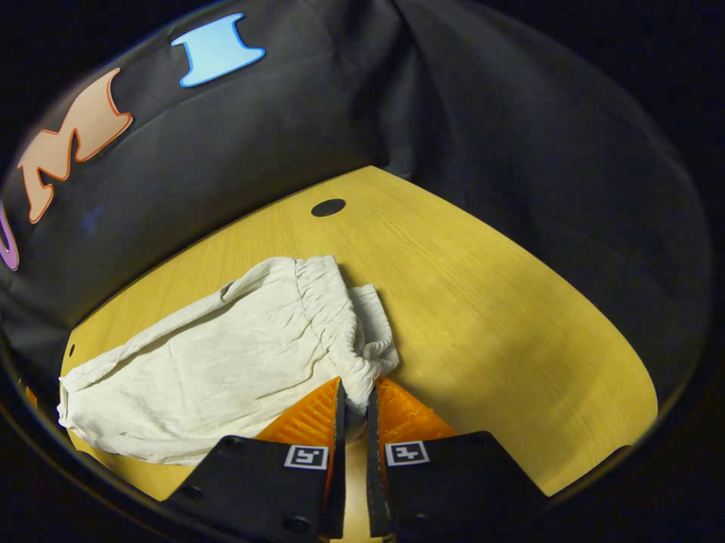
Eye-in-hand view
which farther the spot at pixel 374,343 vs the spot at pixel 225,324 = The spot at pixel 225,324
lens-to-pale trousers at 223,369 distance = 16.5cm
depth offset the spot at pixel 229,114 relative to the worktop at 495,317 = 15.4cm
